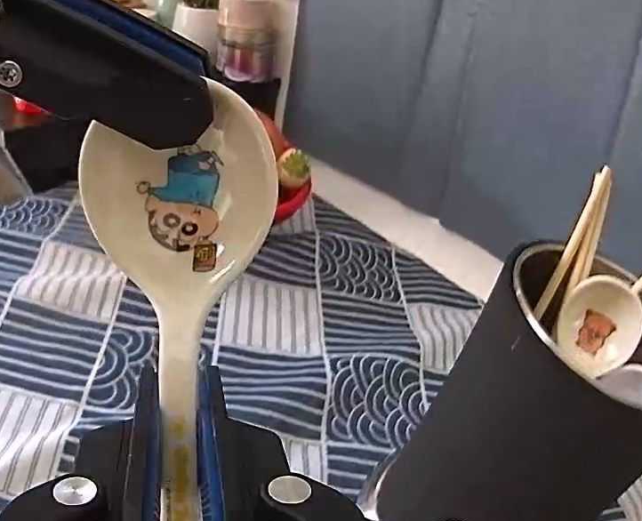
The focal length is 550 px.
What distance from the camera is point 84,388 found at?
29.9cm

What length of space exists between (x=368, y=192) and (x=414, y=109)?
0.11 metres

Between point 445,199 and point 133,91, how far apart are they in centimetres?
49.0

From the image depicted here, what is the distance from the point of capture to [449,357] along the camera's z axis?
402mm

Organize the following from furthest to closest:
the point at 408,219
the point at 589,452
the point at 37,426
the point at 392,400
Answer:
the point at 408,219
the point at 392,400
the point at 37,426
the point at 589,452

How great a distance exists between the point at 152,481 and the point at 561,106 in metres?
0.46

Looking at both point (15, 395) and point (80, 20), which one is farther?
point (15, 395)

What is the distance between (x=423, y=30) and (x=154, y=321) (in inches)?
14.69

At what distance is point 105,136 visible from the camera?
4.27 inches

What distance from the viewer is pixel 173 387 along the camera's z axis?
0.338 ft

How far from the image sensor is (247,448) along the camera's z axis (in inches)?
3.60

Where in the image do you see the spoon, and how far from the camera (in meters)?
(179, 227), 0.116 meters

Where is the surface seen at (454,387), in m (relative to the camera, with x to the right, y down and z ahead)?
(0.060, 0.053, 0.228)

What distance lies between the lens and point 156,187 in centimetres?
11.4

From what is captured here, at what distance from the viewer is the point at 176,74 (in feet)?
0.32

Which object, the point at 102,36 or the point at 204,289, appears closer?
the point at 102,36

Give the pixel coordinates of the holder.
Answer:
(552, 396)

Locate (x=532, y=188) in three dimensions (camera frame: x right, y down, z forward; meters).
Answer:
(0.201, -0.064, 0.484)

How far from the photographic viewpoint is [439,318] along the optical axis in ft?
1.45
